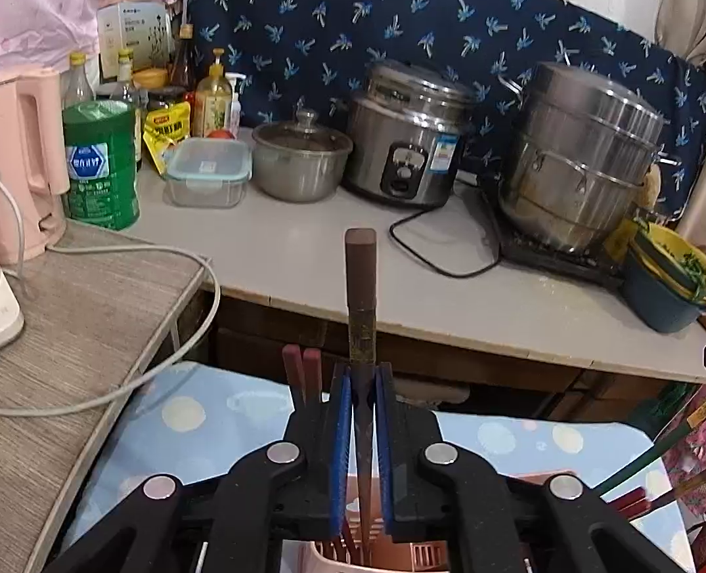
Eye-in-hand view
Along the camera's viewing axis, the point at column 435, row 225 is 76.1 cm out.
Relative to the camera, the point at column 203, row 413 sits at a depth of 39.3 cm.
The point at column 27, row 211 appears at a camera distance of 38.5 cm.
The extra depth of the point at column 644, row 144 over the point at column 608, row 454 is 11.1 cm.
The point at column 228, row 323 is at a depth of 67.5 cm.
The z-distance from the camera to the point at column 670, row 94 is 71.8 cm.
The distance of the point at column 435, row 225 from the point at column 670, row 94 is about 76.6 cm.
